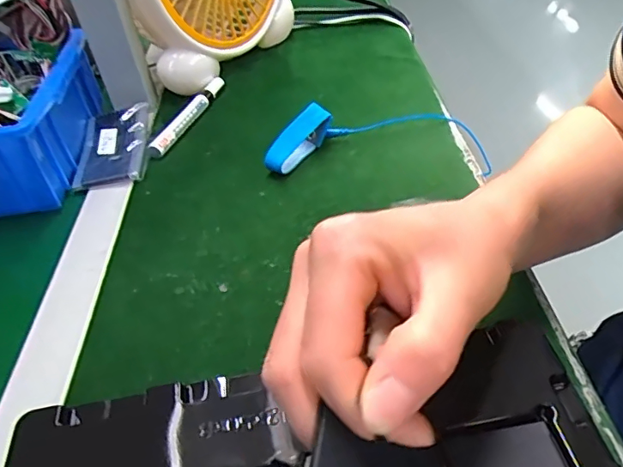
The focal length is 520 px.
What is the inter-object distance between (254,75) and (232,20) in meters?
0.105

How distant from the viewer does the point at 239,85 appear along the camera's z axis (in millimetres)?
577

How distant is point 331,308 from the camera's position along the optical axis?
0.167 m

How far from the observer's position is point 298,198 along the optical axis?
0.426 m

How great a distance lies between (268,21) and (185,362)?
1.493 ft

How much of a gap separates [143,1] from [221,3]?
14.3 cm

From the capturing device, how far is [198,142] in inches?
19.58

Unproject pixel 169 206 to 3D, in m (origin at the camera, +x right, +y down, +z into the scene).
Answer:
(-0.118, -0.022, 0.429)

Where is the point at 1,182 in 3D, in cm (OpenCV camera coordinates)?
(-25.3, -4.2, 42.2)

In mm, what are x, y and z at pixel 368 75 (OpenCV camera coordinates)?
(63, -175, 573)

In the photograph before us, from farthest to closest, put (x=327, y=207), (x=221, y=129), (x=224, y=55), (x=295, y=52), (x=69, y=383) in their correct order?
1. (x=295, y=52)
2. (x=224, y=55)
3. (x=221, y=129)
4. (x=327, y=207)
5. (x=69, y=383)

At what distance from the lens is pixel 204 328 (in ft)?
1.106

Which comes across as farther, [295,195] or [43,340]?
[295,195]

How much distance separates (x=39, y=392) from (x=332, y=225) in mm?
234

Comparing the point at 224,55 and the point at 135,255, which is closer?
the point at 135,255

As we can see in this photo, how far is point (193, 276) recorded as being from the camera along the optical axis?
36.8cm

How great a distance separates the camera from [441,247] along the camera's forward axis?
0.598ft

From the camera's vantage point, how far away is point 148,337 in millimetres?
336

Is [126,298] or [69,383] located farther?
[126,298]

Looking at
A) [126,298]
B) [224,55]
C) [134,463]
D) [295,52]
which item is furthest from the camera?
[295,52]

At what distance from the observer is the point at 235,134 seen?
512mm

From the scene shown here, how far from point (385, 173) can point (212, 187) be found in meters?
0.149

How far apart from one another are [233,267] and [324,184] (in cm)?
11.4
